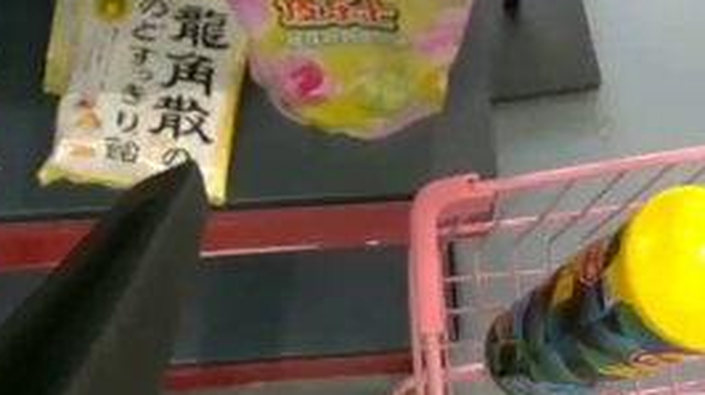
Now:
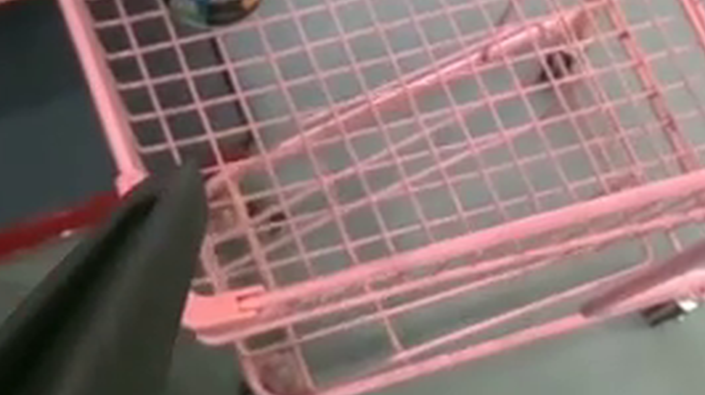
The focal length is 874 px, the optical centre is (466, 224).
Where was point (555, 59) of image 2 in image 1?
out of view
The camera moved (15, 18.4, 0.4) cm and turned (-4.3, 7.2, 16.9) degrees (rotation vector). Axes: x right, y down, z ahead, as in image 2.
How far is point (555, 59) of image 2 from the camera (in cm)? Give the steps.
In image 1: out of view, so can't triangulate
Estimated depth ≈ 119.0 cm
